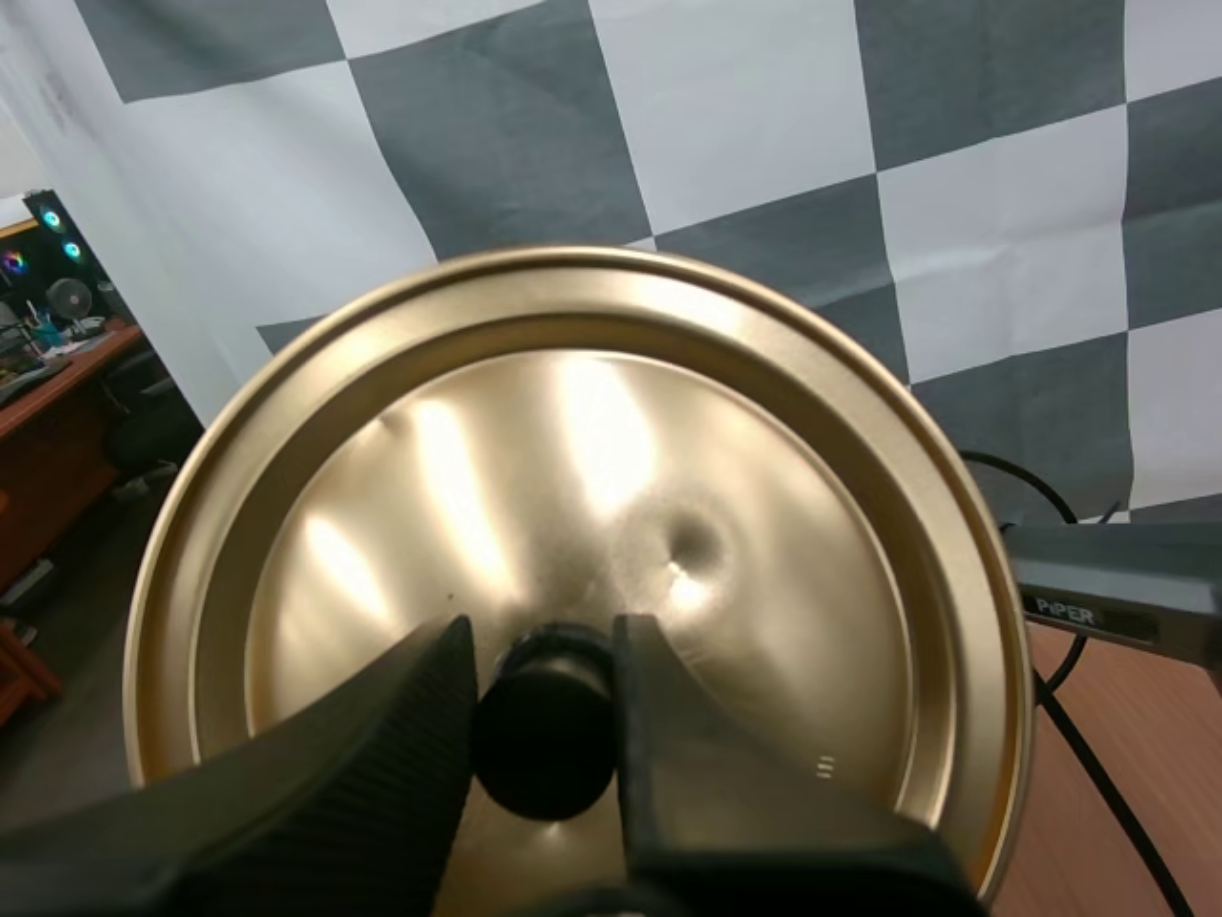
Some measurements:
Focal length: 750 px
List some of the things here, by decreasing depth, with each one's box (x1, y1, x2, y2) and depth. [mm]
1. black fan: [46, 277, 101, 338]; 3125 mm
2. wooden desk: [0, 327, 143, 590]; 2844 mm
3. wooden desk: [993, 627, 1222, 917]; 524 mm
4. checkered board: [76, 0, 1222, 520]; 507 mm

